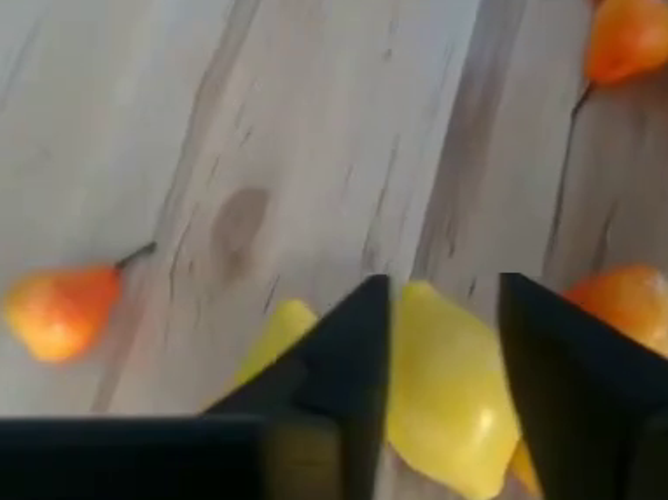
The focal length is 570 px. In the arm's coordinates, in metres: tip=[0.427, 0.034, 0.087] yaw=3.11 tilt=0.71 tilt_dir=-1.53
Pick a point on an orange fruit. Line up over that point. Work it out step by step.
Orange fruit: pixel (625, 303)
Spot straight below the gripper: (449, 326)
Gap right in the picture ≈ 0.054 m
Gap up in the picture ≈ 0.008 m
Picture right, in the arm's axes = (cos(yaw), sin(yaw)) = (cos(3.11), sin(3.11)) = (-1.000, 0.032)
Picture up, in the arm's axes = (-sin(yaw), cos(yaw)) = (-0.032, -1.000)
Move = gap right × picture right + gap up × picture up = 0.054 × (-1.000, 0.032) + 0.008 × (-0.032, -1.000) = (-0.054, -0.006) m
Target = tip + move = (0.427, 0.034) + (-0.054, -0.006) = (0.373, 0.028) m
Length of the move = √((-0.054)² + (-0.006)²) = 0.054 m
Lined up before moving (within 0.02 m)? 0.054 ≥ 0.02, so no
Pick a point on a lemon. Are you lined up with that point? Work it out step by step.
Lemon: pixel (439, 388)
Spot straight below the gripper: (449, 326)
Gap right in the picture ≈ -0.003 m
Gap up in the picture ≈ -0.017 m
Picture right, in the arm's axes = (cos(yaw), sin(yaw)) = (cos(3.11), sin(3.11)) = (-1.000, 0.032)
Picture up, in the arm's axes = (-sin(yaw), cos(yaw)) = (-0.032, -1.000)
Move = gap right × picture right + gap up × picture up = -0.003 × (-1.000, 0.032) + (-0.017) × (-0.032, -1.000) = (0.004, 0.017) m
Target = tip + move = (0.427, 0.034) + (0.004, 0.017) = (0.431, 0.051) m
Length of the move = √(0.004² + 0.017²) = 0.017 m
Lined up (within 0.02 m)? 0.017 < 0.02, so yes
